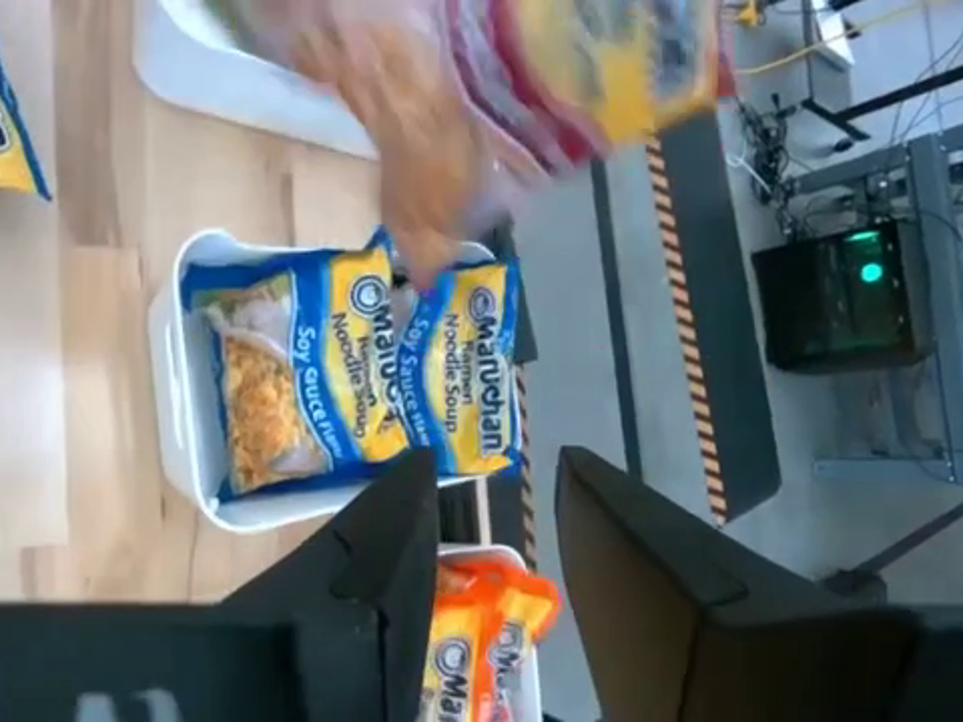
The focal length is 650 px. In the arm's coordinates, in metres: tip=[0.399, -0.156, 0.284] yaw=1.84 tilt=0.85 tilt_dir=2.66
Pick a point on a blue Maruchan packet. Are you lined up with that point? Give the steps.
Blue Maruchan packet: pixel (458, 402)
Spot straight below the gripper: (114, 500)
Error right in the image ≈ 0.163 m
Error up in the image ≈ 0.058 m
Image right, in the arm's axes = (cos(yaw), sin(yaw)) = (cos(1.84), sin(1.84)) = (-0.266, 0.964)
Image up, in the arm's axes = (-sin(yaw), cos(yaw)) = (-0.964, -0.266)
Move = error right × image right + error up × image up = 0.163 × (-0.266, 0.964) + 0.058 × (-0.964, -0.266) = (-0.099, 0.142) m
New position = tip + move = (0.399, -0.156) + (-0.099, 0.142) = (0.300, -0.014) m
Length of the move = √((-0.099)² + 0.142²) = 0.173 m
Lined up (within 0.02 m)? 0.173 ≥ 0.02, so no
